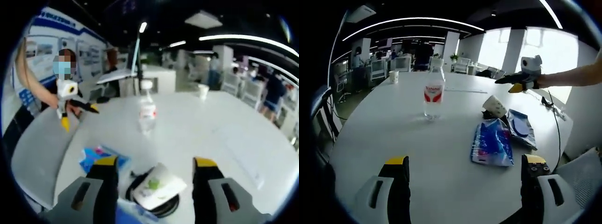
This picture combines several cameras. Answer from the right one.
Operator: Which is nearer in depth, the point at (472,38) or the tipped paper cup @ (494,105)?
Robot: tipped paper cup @ (494,105)
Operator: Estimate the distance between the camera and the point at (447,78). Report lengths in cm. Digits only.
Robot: 77.1
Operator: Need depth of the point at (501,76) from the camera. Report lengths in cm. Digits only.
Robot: 190.3
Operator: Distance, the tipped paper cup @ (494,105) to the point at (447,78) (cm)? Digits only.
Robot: 56.2
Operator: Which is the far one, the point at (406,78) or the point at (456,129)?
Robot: point at (406,78)
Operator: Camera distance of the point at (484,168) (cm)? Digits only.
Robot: 18.5
